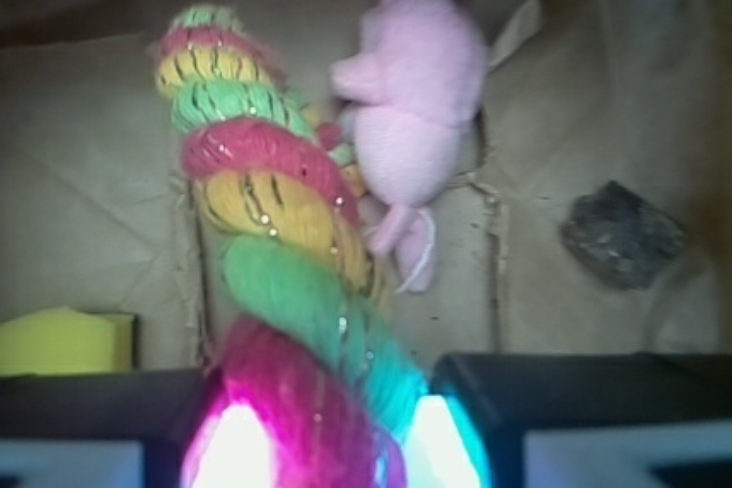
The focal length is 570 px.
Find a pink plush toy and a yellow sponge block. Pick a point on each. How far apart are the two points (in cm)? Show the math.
Pink plush toy: pixel (412, 99), depth ≈ 16.8 cm
Yellow sponge block: pixel (55, 342), depth ≈ 17.9 cm
Gap across the image ≈ 13.6 cm
Depth gap = 17.9 - 16.8 = 1.1 cm
Distance = √(gap across the image² + depth gap²) = √(13.6² + 1.1²) = 13.6 cm
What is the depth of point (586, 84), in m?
0.197
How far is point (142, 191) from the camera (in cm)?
18.8
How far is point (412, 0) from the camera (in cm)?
17.1
